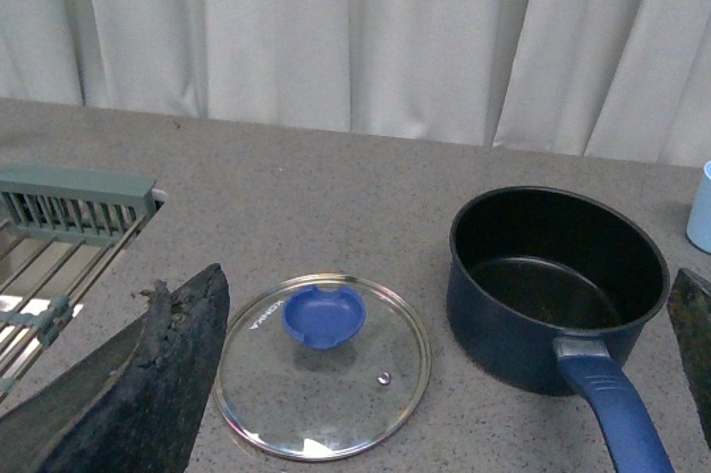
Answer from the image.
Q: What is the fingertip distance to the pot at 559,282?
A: approx 42.9 cm
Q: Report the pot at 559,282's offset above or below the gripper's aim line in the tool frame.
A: Go 26.0 cm down.
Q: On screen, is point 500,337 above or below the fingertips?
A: In the image, point 500,337 is below the fingertips.
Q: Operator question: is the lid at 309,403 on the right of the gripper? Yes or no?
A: No.
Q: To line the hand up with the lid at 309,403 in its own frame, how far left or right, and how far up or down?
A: It's 7.3 cm left and 26.2 cm down.
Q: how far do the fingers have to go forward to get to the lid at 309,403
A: Roughly 17.5 cm ahead of the tips.
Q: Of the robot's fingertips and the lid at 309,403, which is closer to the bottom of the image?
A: The lid at 309,403 is closer to the bottom edge than the robot's fingertips.
